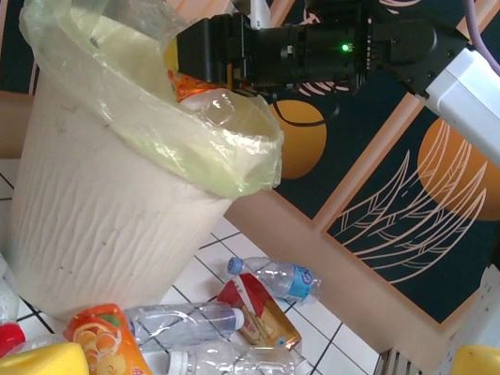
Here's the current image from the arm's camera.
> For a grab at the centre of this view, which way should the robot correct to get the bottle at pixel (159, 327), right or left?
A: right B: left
B
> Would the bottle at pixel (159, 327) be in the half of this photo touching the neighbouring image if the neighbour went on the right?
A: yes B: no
B
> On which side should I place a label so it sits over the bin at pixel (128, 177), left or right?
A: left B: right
A
